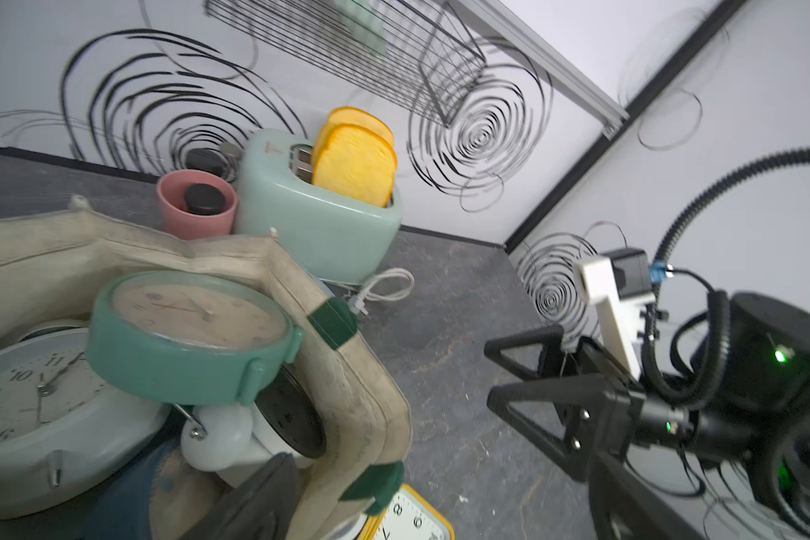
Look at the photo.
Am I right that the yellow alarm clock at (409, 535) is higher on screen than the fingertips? No.
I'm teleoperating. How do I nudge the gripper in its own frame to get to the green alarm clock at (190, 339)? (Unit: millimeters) The hand-frame displacement from the fingertips to the green alarm clock at (190, 339) is 169 mm to the left, 38 mm down and 111 mm forward.
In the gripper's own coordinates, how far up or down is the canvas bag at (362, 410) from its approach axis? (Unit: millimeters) The up/down offset of the canvas bag at (362, 410) from the tool axis, in the gripper's frame, is 156 mm down.
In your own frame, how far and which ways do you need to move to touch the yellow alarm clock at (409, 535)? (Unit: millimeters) Travel 38 mm to the left, 323 mm down and 143 mm forward.
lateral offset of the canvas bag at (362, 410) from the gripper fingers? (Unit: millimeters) About 79 mm to the left, I think.
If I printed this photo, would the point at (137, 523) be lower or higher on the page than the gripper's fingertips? In the photo, the point at (137, 523) appears lower than the gripper's fingertips.
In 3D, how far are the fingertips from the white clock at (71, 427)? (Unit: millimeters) About 264 mm.
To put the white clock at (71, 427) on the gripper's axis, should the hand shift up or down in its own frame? To aim directly at the white clock at (71, 427), the end effector must shift, in its own frame, down.
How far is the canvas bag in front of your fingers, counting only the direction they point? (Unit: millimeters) Approx. 164 mm.
